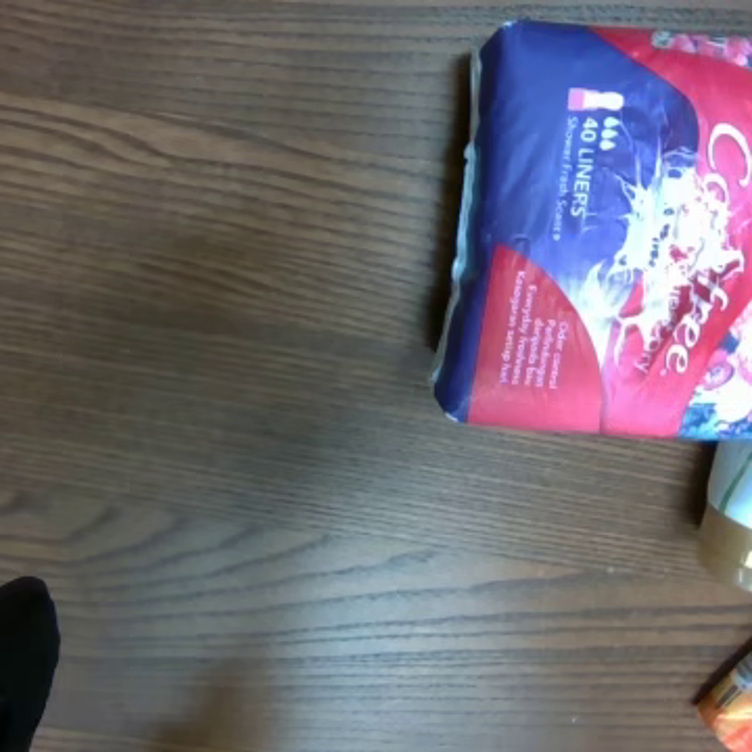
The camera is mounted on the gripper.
Compute the x-y correction (end-effector frame, no approach) needed to point the gripper at the packet seen at (663, 147). [m]
Answer:
0.082 metres to the right, 0.044 metres up.
find the forward offset of the packet seen at (663, 147) from the fingertips along the tool axis
[m]
Answer:
0.148 metres.
